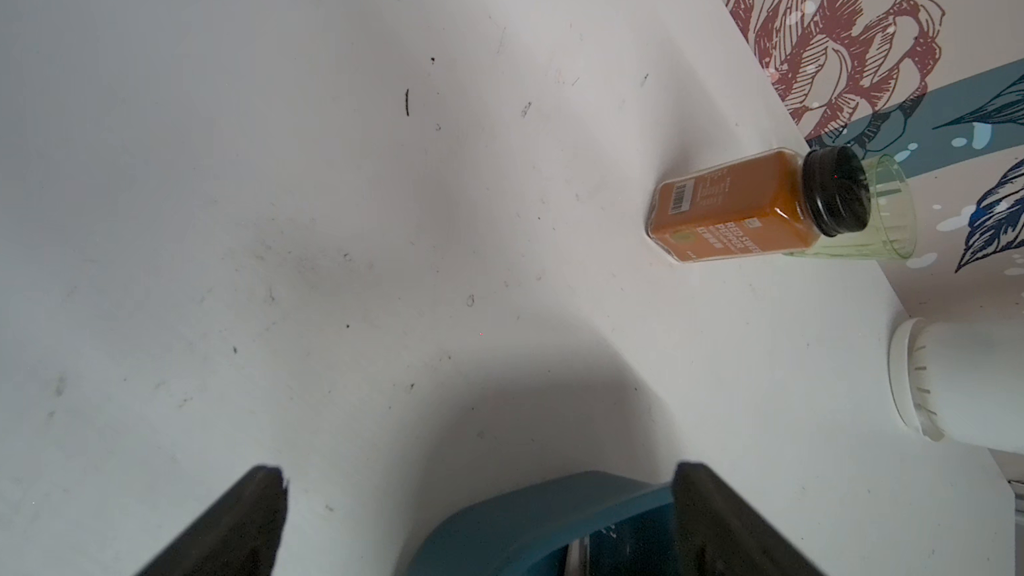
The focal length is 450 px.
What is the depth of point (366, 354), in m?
0.194
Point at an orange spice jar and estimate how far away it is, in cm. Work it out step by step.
Position in the image: (763, 203)
Edges: (753, 156), (762, 253)
Size in the image = √((762 - 753)² + (253 - 156)²) = 97 px
True size ≈ 5.3 cm
Depth = focal length × true size / size in the image = 450 × 5.3 / 97 = 24.6 cm
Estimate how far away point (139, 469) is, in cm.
15.0
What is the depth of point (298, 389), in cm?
17.8
